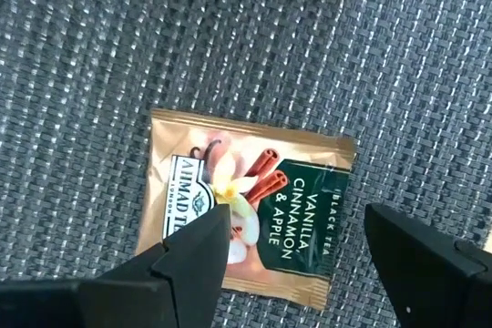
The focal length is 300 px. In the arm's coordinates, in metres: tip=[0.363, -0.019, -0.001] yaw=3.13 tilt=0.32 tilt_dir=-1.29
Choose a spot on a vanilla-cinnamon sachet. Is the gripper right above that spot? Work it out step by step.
Vanilla-cinnamon sachet: at (243, 211)
Going straight down, the gripper lands at: (302, 210)
Offset right in the picture ~ -0.023 m
Offset up in the picture ~ 0.000 m
Picture right, in the arm's axes = (cos(yaw), sin(yaw)) = (cos(3.13), sin(3.13)) = (-1.000, 0.012)
Picture up, in the arm's axes = (-sin(yaw), cos(yaw)) = (-0.012, -1.000)
Move = offset right * picture right + offset up * picture up = -0.023 * (-1.000, 0.012) + 0.000 * (-0.012, -1.000) = (0.023, 0.000) m
Target = tip + move = (0.363, -0.019) + (0.023, 0.000) = (0.386, -0.019) m
Length of the move = sqrt(0.023**2 + 0.000**2) = 0.023 m
Lined up (within 0.02 m)? 0.023 >= 0.02, so no
